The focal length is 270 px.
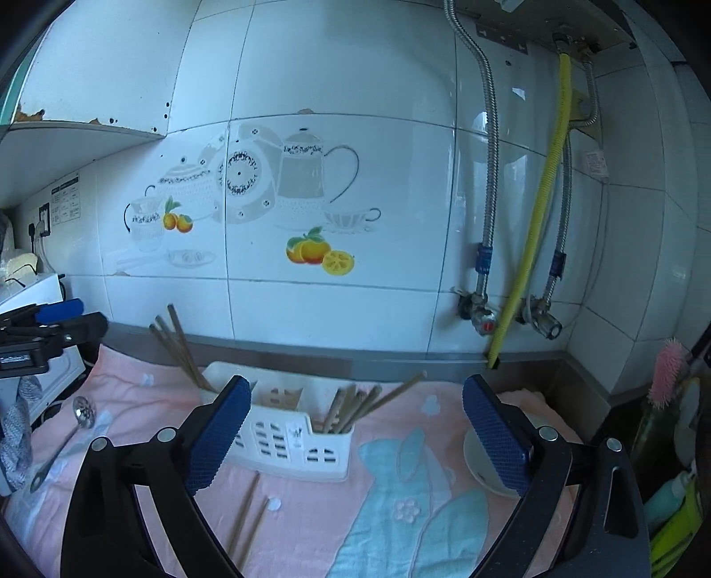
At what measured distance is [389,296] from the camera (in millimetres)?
410

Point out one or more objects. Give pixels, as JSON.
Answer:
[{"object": "pink brush", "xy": [667, 374]}, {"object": "slotted metal spoon", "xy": [67, 438]}]

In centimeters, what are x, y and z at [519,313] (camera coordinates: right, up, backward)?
(28.5, -1.8, -41.2)

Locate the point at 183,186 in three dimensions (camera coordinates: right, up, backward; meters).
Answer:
(-0.269, 0.183, -0.340)

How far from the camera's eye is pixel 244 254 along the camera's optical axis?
0.385m

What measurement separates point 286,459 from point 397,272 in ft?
0.990

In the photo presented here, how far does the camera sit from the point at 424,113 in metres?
0.308

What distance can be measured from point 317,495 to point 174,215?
1.538 feet

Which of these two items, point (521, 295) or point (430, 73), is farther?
point (521, 295)

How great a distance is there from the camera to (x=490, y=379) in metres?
0.434

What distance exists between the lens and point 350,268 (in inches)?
15.49

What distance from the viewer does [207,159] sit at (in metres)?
0.328

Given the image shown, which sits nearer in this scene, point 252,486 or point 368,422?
point 252,486

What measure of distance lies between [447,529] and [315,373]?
0.312m

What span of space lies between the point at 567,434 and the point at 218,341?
633 millimetres

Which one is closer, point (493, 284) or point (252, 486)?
point (252, 486)

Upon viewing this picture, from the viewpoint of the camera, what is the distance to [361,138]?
32.5 centimetres

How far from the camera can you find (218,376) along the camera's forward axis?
1.063 ft
